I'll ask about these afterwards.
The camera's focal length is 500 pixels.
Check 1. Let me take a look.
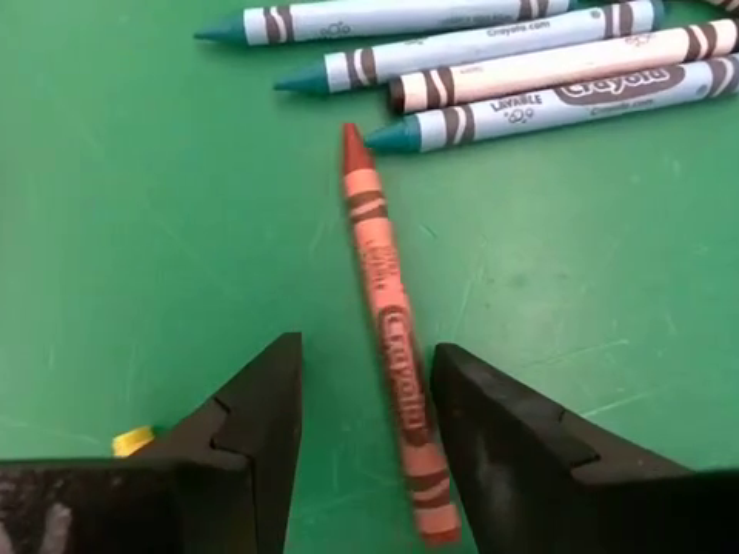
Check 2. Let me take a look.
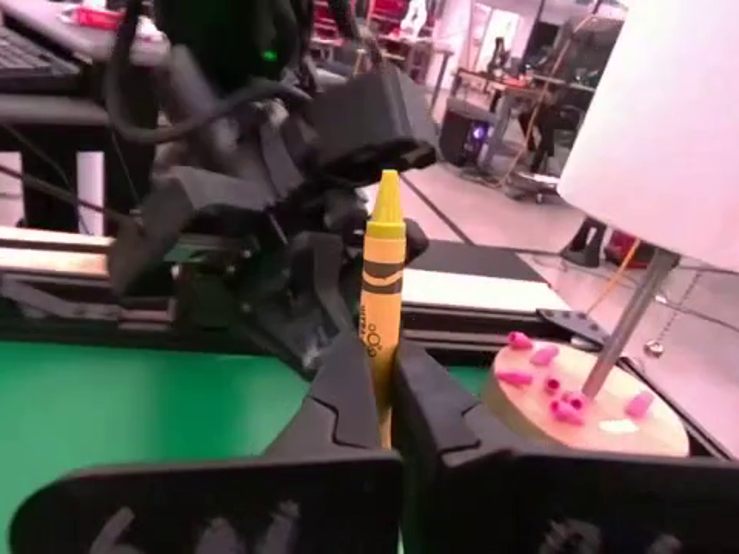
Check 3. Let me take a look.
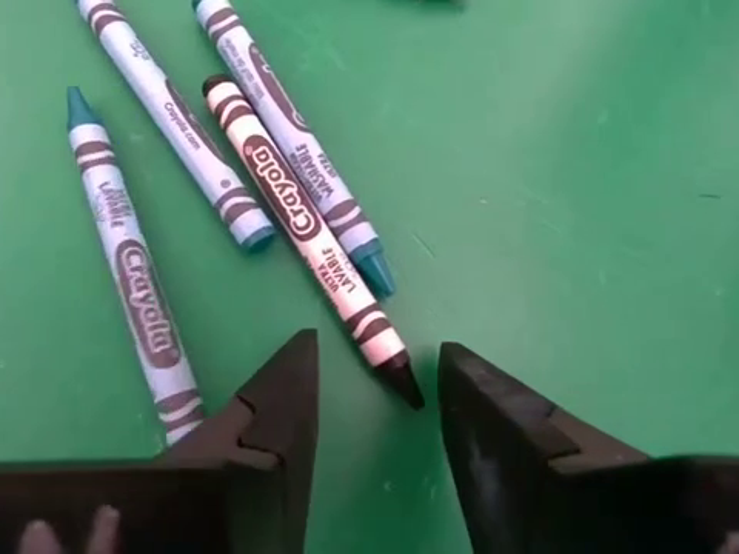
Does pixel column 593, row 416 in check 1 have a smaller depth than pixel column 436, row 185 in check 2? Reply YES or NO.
YES
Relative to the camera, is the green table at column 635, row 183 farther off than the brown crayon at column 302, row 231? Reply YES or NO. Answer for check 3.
YES
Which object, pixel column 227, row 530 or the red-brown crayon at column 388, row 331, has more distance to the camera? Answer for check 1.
the red-brown crayon at column 388, row 331
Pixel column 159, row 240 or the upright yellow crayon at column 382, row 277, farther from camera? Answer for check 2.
pixel column 159, row 240
